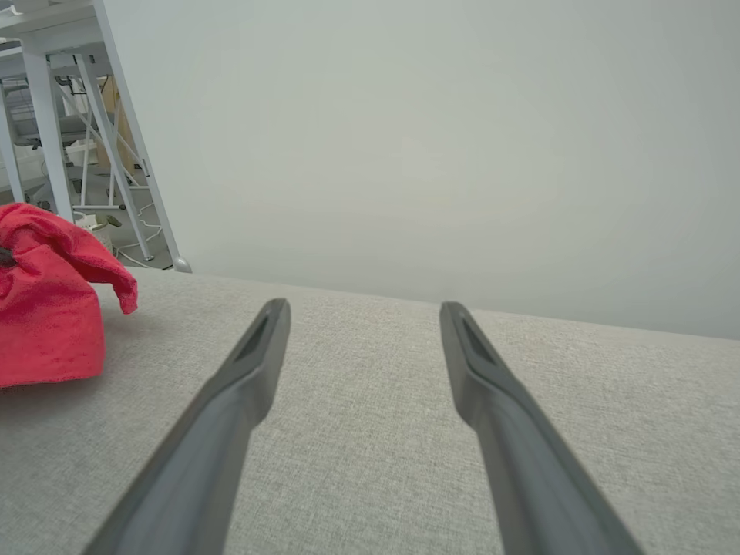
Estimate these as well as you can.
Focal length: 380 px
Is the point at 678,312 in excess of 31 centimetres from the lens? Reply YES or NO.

YES.

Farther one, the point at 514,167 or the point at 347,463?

The point at 514,167.

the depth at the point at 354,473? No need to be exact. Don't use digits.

Twenty-one centimetres.

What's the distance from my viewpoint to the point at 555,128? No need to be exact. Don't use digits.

Forty-five centimetres.

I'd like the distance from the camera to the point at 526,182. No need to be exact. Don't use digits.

Forty-nine centimetres.

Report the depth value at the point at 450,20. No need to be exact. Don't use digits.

Forty-three centimetres.

